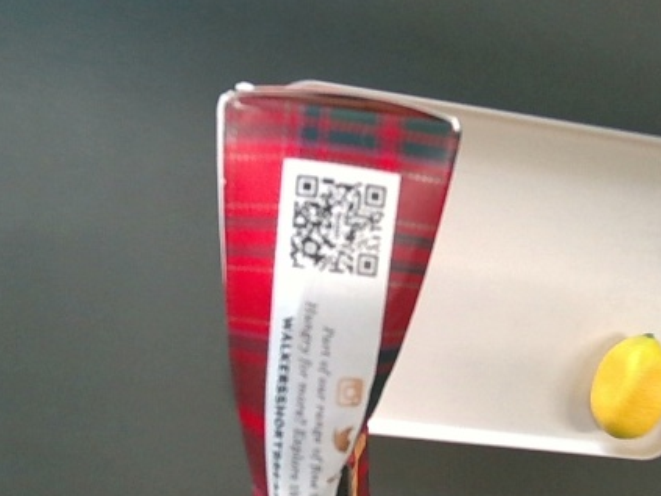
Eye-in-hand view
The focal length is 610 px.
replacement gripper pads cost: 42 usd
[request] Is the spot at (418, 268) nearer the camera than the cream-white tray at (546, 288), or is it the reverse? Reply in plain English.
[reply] It looks like the spot at (418, 268) is nearer.
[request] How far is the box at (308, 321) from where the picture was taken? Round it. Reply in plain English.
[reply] 10 cm.
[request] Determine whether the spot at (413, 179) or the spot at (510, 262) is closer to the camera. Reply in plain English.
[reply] Going with the spot at (413, 179).
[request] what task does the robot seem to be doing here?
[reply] it looks like it's moving a package over or near a tray.
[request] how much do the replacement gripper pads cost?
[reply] 42 usd
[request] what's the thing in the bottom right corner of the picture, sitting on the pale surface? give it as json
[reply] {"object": "yellow lemon"}
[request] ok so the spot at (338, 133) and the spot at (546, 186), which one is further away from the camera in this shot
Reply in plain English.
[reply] The more distant is the spot at (546, 186).
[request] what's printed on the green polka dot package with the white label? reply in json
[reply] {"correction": "the package is red tartan, not green polka dot", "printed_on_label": "a qr code and some text"}
